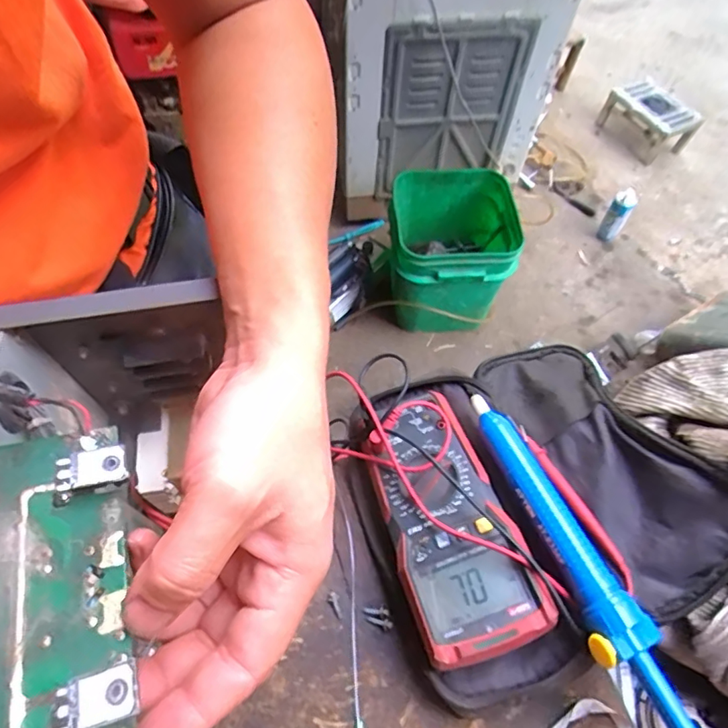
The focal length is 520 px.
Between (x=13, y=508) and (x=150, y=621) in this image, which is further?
(x=13, y=508)

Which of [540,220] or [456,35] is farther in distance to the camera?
[540,220]

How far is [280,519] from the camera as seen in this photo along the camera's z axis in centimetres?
19.2

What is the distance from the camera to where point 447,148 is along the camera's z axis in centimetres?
149.5

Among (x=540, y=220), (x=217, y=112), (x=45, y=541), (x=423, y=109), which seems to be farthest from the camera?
(x=540, y=220)

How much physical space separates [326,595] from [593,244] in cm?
154.3

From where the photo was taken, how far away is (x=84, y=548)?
0.20 meters

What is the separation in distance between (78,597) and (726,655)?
0.36 m

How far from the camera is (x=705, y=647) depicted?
32.3 cm

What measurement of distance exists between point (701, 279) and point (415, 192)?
100.8 centimetres

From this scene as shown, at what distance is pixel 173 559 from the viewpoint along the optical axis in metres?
0.17

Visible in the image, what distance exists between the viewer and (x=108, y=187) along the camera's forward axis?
362 mm

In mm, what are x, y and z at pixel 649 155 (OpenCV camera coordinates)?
(1062, -775, 1953)

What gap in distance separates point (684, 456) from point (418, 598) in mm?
208

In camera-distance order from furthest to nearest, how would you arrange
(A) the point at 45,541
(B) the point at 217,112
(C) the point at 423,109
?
(C) the point at 423,109
(B) the point at 217,112
(A) the point at 45,541

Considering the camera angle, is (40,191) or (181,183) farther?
(181,183)

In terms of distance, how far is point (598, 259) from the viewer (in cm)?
157.3

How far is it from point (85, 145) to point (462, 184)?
1.19 meters

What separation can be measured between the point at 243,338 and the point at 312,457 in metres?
0.06

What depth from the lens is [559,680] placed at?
0.33 meters

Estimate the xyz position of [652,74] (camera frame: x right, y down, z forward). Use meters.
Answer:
(1.029, -1.031, 1.869)

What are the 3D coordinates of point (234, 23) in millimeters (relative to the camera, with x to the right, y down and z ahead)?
(-67, -176, 271)

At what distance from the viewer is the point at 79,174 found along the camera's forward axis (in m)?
0.34
